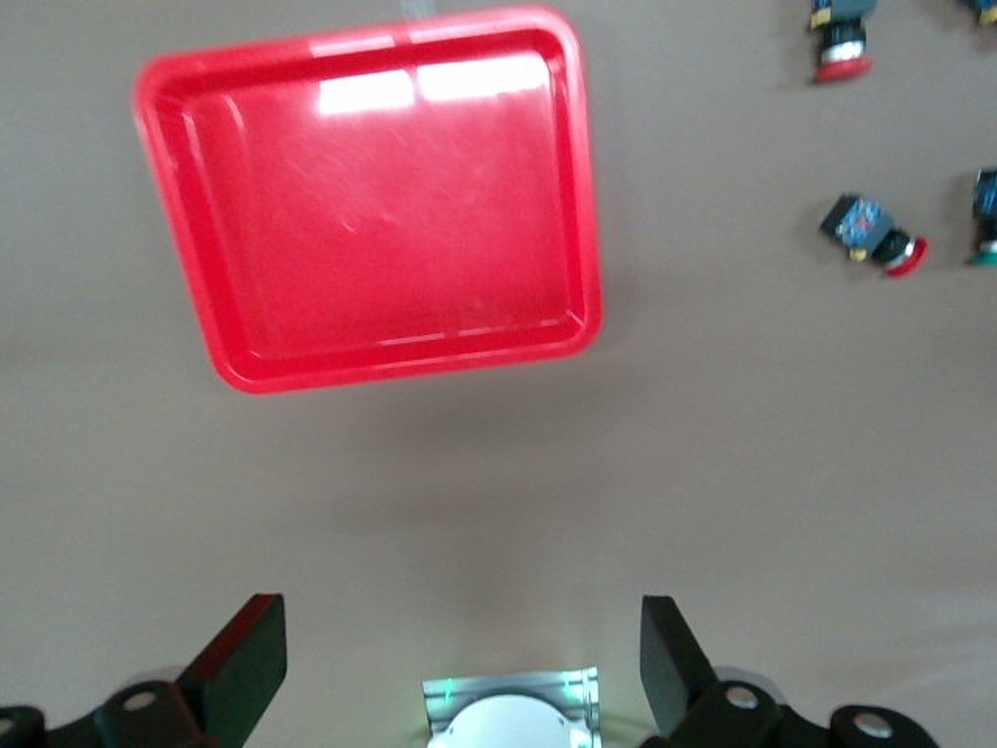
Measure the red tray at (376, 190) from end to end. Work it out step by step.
Actual span ≈ 33.0 cm
Opposite edges: (174, 228), (591, 175)
Span in the image = sqrt((591 - 174)^2 + (228 - 175)^2) = 420 px
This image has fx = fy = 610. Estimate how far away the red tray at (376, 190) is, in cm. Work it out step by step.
Depth = focal length * actual span / span in the image = 610 * 33.0 / 420 = 47.9 cm
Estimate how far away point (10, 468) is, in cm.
57.2
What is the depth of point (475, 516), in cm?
59.7
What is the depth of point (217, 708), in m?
0.115
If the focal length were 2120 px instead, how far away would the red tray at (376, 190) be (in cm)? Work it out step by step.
Depth = focal length * actual span / span in the image = 2120 * 33.0 / 420 = 166.6 cm
